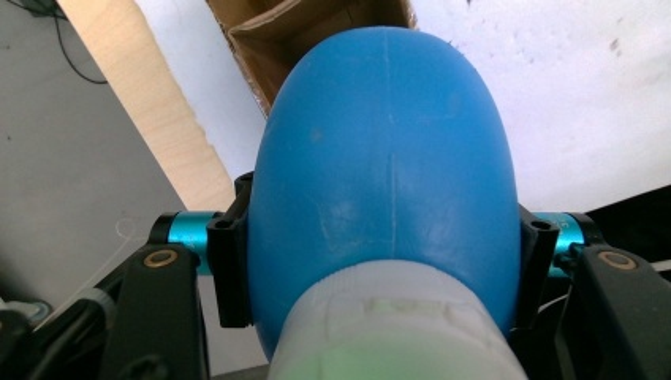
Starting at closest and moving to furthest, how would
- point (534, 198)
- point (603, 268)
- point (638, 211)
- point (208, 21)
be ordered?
point (603, 268) → point (208, 21) → point (534, 198) → point (638, 211)

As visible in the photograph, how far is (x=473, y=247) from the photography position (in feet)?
0.237

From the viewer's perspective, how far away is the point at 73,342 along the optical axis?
0.207ft

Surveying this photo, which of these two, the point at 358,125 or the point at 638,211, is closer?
the point at 358,125

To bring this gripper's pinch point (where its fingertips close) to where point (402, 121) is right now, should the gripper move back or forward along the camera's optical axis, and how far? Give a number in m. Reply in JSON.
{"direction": "back", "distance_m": 0.037}

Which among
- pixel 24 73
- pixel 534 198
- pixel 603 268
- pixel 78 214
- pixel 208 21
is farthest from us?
pixel 78 214

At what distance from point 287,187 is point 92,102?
1.428 metres

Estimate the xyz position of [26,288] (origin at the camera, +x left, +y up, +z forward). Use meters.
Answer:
(1.362, -0.435, 1.501)

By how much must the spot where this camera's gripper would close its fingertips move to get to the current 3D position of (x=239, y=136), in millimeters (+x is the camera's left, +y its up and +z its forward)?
(120, 63, 283)

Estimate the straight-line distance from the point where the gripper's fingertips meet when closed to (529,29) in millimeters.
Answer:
317

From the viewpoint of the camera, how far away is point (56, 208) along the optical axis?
1.345 meters

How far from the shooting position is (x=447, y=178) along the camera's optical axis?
0.238ft

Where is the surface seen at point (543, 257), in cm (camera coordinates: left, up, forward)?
(-5.0, -1.6, 8.2)

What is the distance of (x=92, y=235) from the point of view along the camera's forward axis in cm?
137.1

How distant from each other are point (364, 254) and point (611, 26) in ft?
1.285

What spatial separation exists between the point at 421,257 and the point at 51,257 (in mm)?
1841

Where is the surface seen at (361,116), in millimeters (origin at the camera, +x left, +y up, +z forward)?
(-6, 16, 75)

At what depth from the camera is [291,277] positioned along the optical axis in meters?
0.072

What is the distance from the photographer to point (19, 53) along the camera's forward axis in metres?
1.163

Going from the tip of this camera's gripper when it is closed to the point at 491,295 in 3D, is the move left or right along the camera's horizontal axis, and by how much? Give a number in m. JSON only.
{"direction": "right", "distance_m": 0.023}

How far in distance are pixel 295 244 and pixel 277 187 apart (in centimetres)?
1.3

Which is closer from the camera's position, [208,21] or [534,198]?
[208,21]

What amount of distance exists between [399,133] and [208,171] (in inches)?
15.25

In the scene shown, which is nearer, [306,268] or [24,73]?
[306,268]

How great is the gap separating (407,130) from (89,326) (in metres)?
0.075

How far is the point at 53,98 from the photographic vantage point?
3.939 ft

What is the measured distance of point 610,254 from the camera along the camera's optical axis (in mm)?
74
